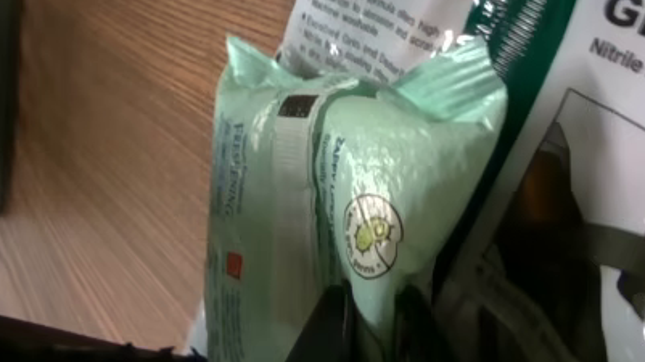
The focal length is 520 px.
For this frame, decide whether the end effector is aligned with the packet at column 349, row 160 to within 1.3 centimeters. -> no
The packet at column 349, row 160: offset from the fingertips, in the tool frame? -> 0.4 centimeters to the left, then 2.8 centimeters up, then 0.6 centimeters forward
